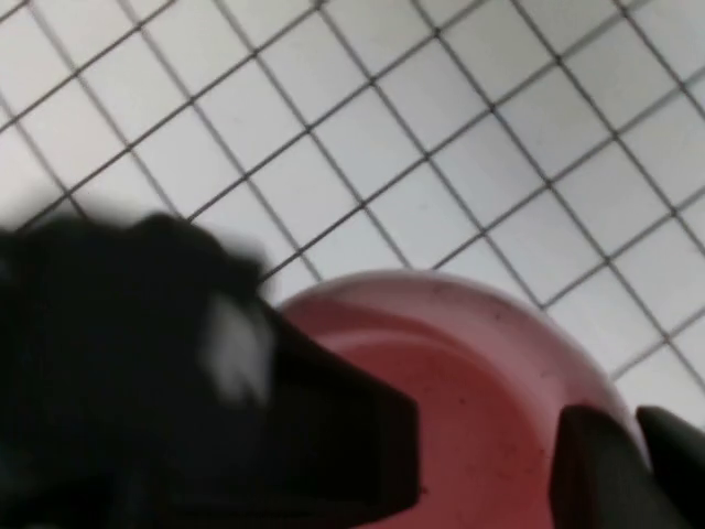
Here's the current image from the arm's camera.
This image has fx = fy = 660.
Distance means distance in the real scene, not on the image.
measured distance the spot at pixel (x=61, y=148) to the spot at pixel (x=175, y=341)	30.8 cm
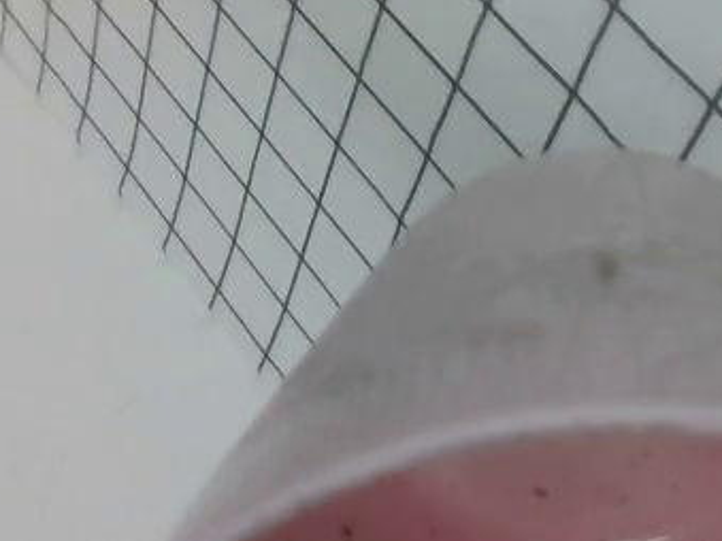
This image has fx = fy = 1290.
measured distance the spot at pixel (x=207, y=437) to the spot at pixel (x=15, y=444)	8.1 cm
